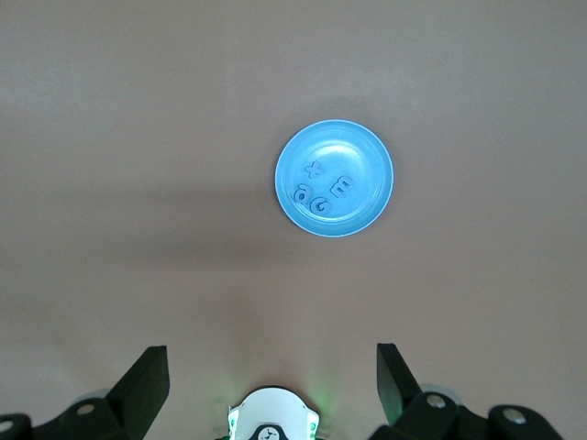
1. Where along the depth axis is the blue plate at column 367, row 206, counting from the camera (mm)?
Around 612 millimetres.
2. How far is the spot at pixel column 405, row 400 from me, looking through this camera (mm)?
Around 112 millimetres.
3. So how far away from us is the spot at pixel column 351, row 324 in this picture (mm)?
Around 685 millimetres.
